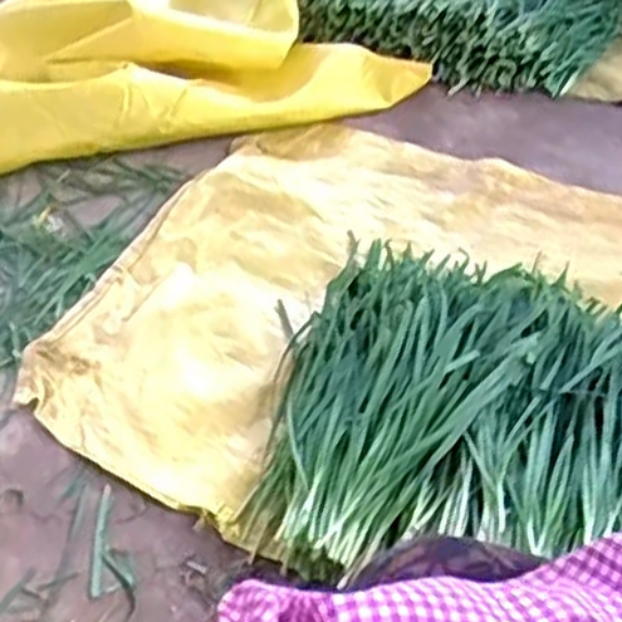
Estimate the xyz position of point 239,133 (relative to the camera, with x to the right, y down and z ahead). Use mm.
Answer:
(-91, -225, 1231)

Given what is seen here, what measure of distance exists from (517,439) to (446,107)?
599 mm

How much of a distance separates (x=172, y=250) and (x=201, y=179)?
0.116 meters

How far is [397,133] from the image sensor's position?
48.96 inches

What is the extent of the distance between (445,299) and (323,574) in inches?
11.50

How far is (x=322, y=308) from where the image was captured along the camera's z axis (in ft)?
3.233

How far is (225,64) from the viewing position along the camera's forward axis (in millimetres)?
1219

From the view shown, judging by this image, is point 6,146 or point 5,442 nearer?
point 5,442

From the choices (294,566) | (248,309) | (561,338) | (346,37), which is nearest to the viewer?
(294,566)

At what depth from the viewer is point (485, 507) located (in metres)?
0.737

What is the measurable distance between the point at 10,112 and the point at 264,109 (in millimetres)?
311

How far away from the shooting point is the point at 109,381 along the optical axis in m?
0.953

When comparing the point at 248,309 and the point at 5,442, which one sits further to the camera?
the point at 248,309

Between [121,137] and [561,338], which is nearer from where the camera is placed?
[561,338]

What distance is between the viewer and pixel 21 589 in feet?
2.666

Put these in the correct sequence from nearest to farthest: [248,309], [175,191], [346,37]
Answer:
[248,309]
[175,191]
[346,37]

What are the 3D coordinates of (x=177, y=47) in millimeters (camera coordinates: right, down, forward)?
(-167, -331, 1211)

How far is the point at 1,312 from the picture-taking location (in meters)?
1.036

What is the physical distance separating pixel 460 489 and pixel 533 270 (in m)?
0.328

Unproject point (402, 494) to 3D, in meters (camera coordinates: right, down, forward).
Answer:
(0.074, 0.147, 0.782)

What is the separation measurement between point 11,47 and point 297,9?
1.217 ft

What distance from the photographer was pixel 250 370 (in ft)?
3.108

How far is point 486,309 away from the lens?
91.4 centimetres
